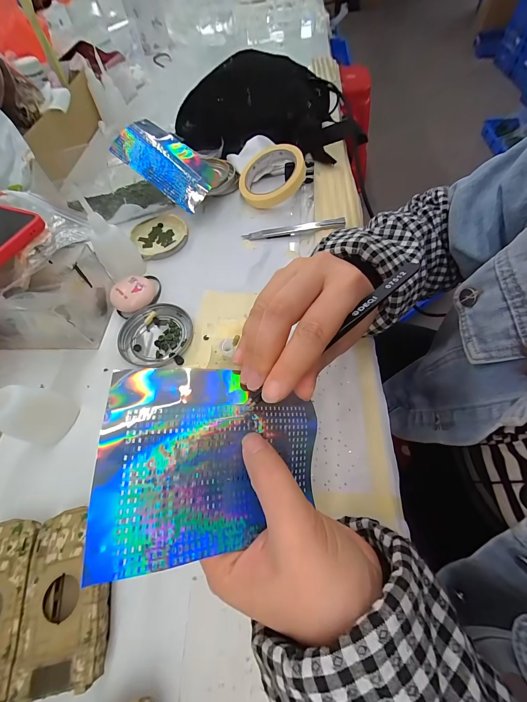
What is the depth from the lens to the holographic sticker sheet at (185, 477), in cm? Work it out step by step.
Edge pixels: (92, 480), (311, 480)
Actual span across the view ~ 12.6 cm
Apparent span = 311 - 92 = 219 px
Focal length ~ 280 px
Depth = focal length * actual span / apparent span = 280 * 12.6 / 219 = 16.1 cm
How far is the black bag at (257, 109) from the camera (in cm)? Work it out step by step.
Edge pixels: (175, 123), (366, 134)
Actual span across the view ~ 32.0 cm
Apparent span = sqrt((366 - 175)**2 + (134 - 123)**2) = 191 px
Depth = focal length * actual span / apparent span = 280 * 32.0 / 191 = 46.9 cm
